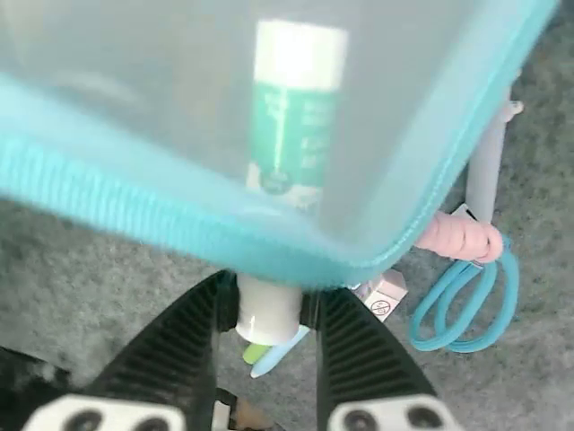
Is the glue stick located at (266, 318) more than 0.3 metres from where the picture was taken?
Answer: No
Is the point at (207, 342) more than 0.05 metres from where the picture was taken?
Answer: Yes
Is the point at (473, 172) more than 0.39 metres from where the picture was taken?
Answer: No
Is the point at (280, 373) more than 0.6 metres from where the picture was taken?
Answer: No
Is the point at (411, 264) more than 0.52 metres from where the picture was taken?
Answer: No
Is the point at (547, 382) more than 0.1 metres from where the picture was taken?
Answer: Yes
